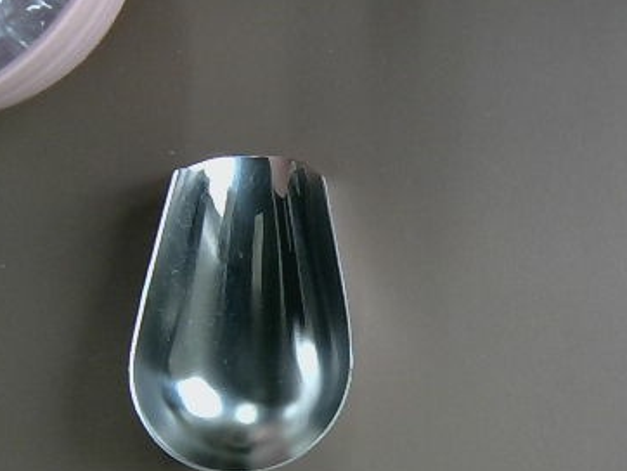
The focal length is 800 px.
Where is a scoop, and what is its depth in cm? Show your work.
Position in the image: (241, 338)
Edge pixels: (144, 425), (329, 425)
Size in the image = 329 - 144 = 185 px
Physical size ≈ 8.0 cm
Distance = focal length · physical size / size in the image = 800 · 8.0 / 185 = 34.6 cm
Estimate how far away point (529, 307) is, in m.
0.387
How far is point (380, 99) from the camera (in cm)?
38.0
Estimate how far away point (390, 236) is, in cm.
38.5
